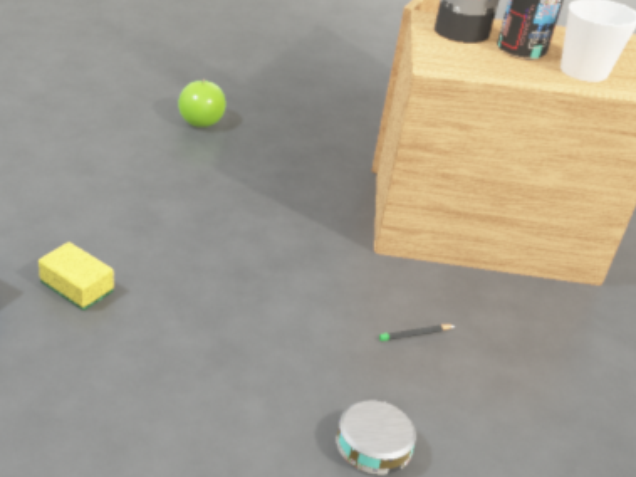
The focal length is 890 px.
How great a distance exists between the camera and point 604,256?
4.277 ft

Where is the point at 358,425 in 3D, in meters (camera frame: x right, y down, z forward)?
(0.044, 0.210, 1.007)

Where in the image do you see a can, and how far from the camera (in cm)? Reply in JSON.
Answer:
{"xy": [534, 5], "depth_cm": 118.2}

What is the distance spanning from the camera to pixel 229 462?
3.221 ft

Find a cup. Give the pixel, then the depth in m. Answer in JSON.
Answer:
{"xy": [594, 39], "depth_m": 1.157}

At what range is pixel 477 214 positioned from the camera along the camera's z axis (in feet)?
4.19

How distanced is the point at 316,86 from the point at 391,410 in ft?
2.81

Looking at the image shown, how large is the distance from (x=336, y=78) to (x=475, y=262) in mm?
594

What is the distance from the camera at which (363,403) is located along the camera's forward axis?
1.03 meters

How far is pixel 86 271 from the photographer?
114.9 centimetres

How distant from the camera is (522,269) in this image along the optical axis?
132.7cm

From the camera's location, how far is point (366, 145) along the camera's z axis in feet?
5.17

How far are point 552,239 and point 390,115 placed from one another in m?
0.31

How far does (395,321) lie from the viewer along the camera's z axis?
1212 millimetres

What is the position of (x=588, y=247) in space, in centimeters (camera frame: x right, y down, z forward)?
(36.9, 1.4, 129.7)

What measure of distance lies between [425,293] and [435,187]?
0.15m
